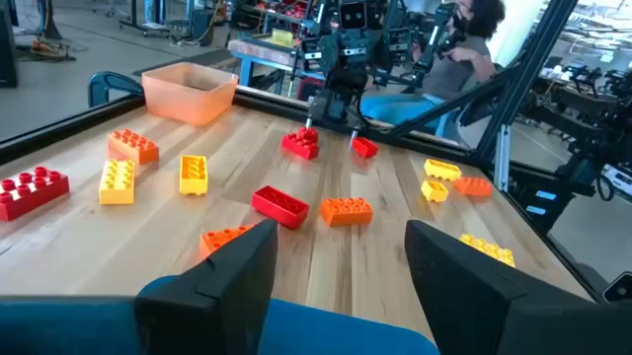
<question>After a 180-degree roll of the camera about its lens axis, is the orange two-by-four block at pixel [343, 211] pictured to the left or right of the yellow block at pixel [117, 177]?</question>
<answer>left</answer>
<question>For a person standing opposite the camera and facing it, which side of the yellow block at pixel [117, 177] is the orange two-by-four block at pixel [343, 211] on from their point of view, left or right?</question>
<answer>left</answer>
